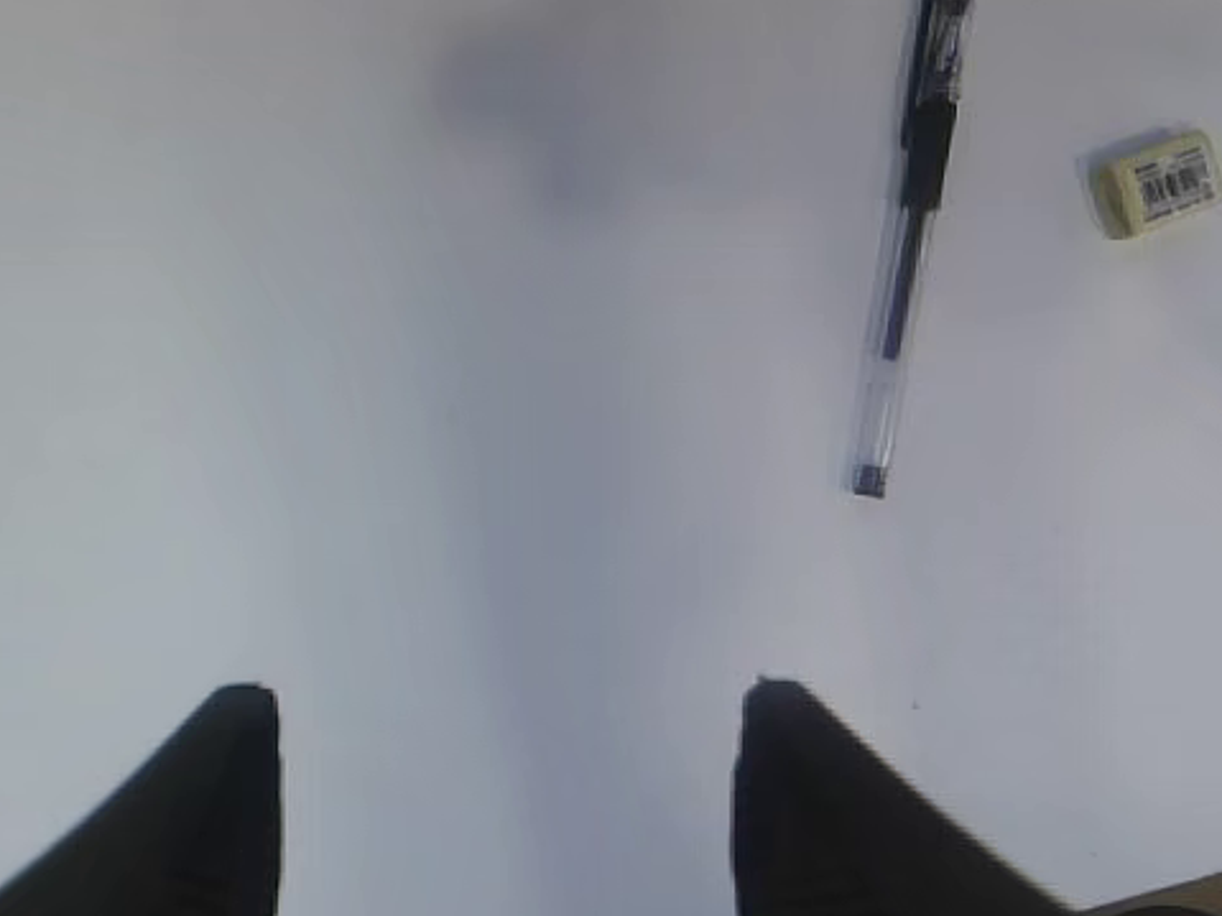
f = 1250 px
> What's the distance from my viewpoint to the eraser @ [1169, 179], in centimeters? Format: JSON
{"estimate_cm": 36.5}
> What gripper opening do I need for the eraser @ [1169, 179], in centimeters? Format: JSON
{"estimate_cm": 2.3}
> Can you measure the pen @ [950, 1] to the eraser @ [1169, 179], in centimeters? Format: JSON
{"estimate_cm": 8.3}
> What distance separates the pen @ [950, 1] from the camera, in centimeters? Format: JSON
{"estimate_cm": 35.5}
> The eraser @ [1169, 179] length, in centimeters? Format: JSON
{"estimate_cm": 3.5}
